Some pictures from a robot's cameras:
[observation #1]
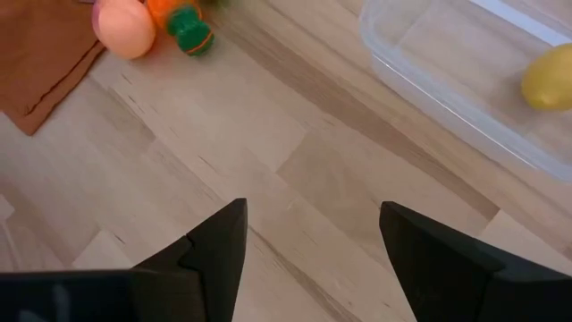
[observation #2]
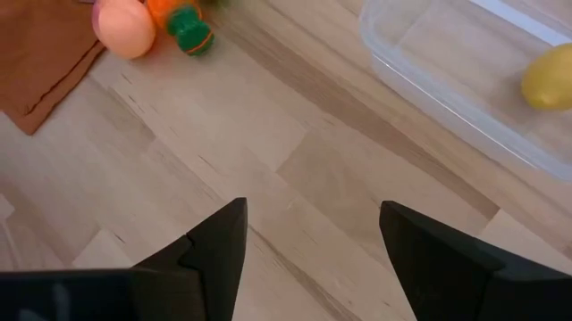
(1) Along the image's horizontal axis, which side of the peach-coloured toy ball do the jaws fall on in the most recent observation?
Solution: right
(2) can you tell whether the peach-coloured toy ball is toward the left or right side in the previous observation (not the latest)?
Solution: left
